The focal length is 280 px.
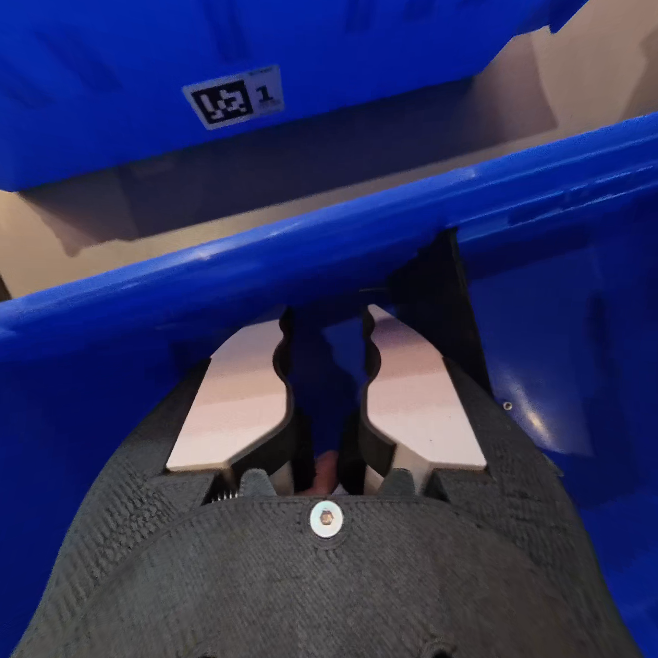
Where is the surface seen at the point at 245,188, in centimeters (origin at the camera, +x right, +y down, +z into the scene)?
(-4.7, -7.8, 15.4)

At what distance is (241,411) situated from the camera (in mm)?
74

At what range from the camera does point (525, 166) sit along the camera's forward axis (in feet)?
0.215

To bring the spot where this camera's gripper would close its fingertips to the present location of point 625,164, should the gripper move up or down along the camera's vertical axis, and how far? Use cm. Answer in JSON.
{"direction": "up", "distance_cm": 3.9}

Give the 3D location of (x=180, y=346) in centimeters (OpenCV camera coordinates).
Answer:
(-8.2, 1.0, 15.3)

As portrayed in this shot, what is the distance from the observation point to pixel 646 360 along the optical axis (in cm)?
17.6

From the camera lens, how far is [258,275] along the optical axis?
0.084 meters

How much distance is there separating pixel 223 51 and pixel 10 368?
121 millimetres

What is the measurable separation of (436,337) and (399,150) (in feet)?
0.378

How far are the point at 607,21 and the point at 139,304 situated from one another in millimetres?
286

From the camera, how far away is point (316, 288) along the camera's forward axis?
127mm

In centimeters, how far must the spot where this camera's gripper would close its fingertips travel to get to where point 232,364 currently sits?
6.5

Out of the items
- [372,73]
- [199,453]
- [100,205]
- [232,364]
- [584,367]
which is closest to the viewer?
[199,453]

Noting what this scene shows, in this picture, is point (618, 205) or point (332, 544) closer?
point (332, 544)

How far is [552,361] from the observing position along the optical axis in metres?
0.172

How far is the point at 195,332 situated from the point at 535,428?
0.689 feet

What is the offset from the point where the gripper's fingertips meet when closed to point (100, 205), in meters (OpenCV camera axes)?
(-0.123, -0.057, 0.006)

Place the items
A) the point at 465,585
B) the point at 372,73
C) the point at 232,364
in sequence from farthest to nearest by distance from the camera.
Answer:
the point at 372,73 > the point at 232,364 > the point at 465,585

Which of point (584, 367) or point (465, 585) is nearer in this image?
point (465, 585)

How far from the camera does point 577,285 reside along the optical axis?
0.558 ft

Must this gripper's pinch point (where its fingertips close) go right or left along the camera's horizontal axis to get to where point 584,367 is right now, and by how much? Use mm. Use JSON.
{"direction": "right", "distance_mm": 162}

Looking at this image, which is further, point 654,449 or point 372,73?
point 654,449

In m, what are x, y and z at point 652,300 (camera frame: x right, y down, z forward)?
(0.200, -0.018, 0.171)

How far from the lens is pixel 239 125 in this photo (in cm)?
14.1

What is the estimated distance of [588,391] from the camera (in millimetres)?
175

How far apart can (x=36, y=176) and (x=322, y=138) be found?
0.477 feet
